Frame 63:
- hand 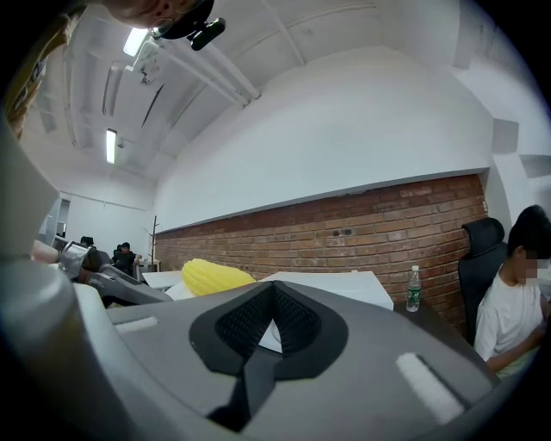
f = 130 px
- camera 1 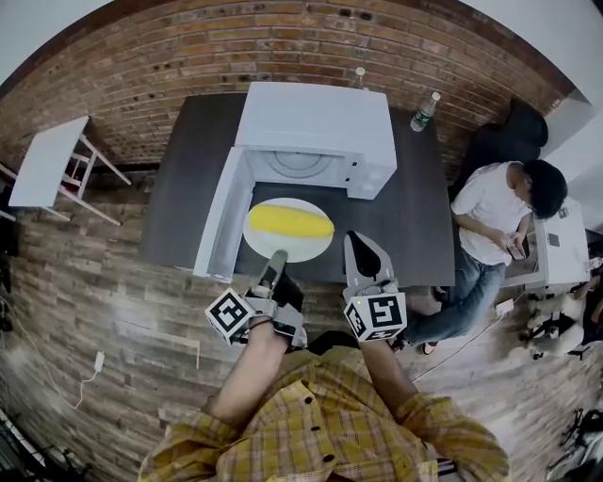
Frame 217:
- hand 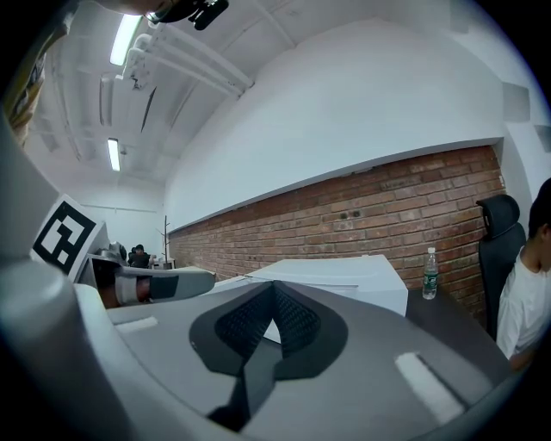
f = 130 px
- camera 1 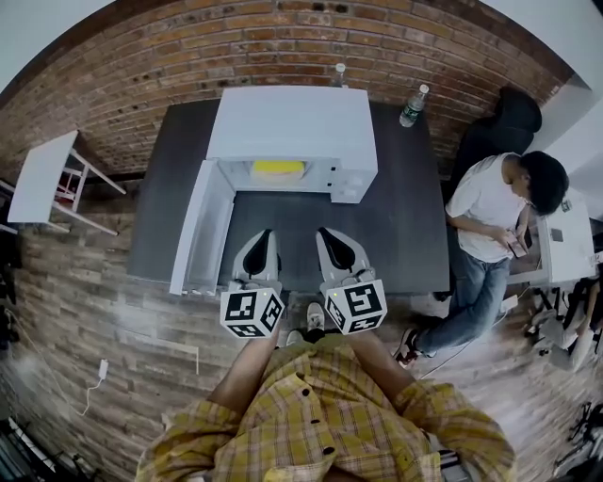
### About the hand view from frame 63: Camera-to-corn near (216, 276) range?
That's 165mm.

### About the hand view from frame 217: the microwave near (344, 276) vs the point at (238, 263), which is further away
The point at (238, 263) lies farther out.

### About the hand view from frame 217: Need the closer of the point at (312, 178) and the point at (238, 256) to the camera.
Looks like the point at (312, 178).

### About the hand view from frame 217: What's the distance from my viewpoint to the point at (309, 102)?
Somewhere near 687mm.

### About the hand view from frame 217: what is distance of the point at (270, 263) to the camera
Its depth is about 960mm.

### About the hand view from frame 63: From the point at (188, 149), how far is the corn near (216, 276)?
Somewhere around 2749mm.

